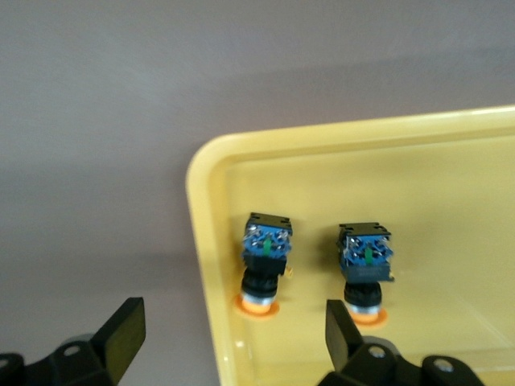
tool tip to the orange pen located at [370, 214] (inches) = no orange pen in view
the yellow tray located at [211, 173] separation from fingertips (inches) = 4
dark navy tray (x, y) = dark navy tray not found
